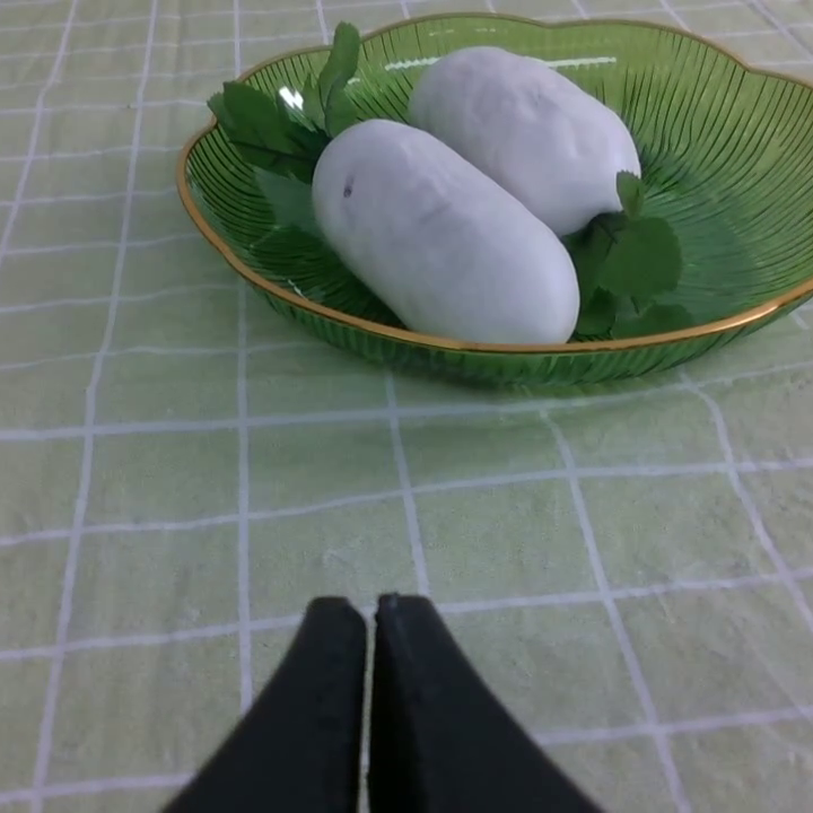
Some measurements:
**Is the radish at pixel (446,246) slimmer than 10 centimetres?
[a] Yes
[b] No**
[a] Yes

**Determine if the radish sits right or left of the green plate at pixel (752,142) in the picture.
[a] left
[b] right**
[a] left

